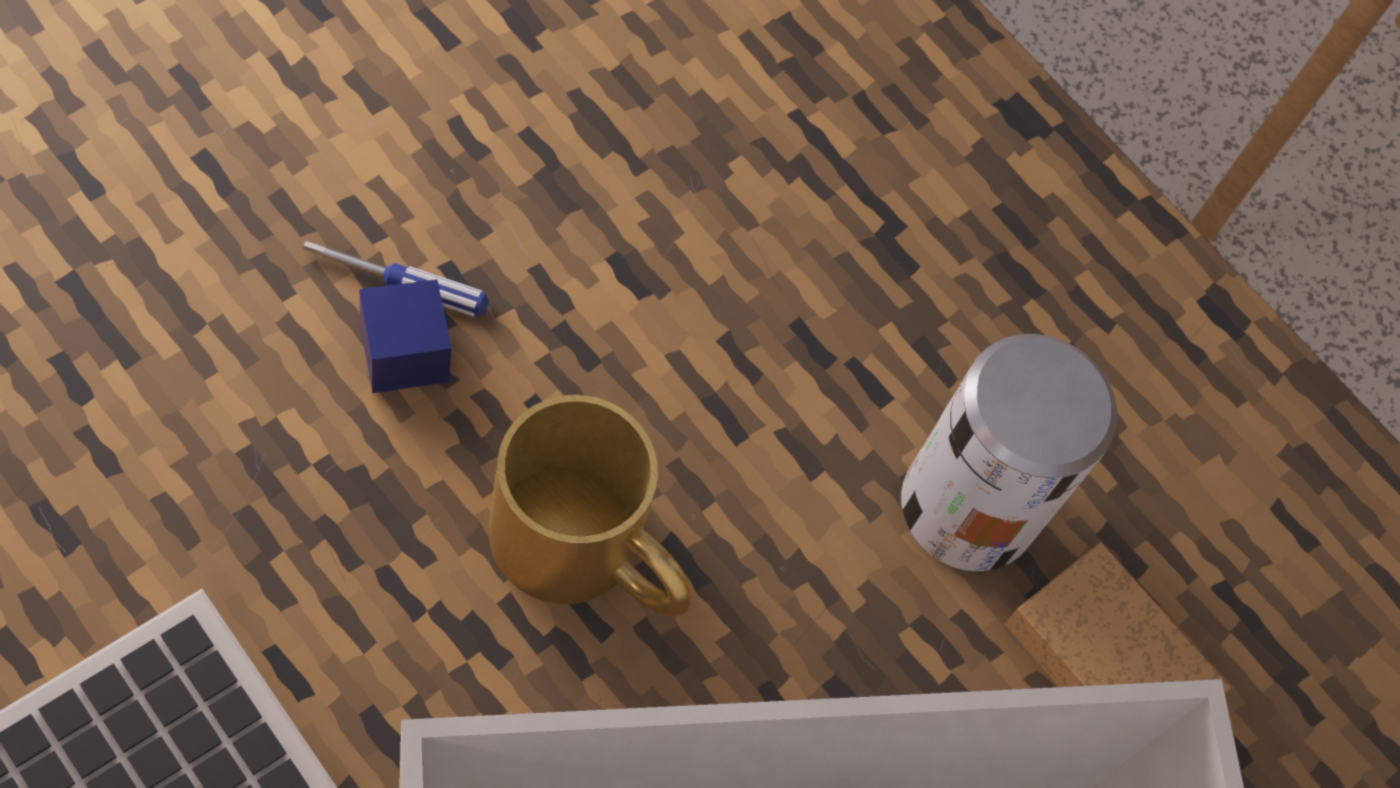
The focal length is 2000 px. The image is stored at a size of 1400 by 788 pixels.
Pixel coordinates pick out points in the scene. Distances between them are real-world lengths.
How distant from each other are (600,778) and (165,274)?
34.0 centimetres

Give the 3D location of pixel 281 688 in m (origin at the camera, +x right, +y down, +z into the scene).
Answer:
(-0.180, 0.127, 0.861)

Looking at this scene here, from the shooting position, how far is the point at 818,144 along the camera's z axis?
1018 millimetres

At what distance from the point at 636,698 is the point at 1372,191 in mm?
1406

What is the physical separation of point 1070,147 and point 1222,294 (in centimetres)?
10.9

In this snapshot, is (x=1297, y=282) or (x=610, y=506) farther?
(x=1297, y=282)

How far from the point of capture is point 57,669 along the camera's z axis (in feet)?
2.790

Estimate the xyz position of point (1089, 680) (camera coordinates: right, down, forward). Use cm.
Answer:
(17.3, 12.8, 89.0)

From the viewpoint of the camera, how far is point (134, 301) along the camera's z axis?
3.042 feet

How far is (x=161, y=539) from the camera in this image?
34.68 inches

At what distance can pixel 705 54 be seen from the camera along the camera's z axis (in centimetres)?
103.1

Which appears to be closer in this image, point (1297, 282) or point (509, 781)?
point (509, 781)

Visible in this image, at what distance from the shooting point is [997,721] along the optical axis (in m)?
0.740

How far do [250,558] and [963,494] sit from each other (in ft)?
1.031

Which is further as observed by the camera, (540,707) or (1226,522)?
(1226,522)

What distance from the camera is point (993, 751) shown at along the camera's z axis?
782mm

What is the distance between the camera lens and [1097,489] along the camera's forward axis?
0.957 m
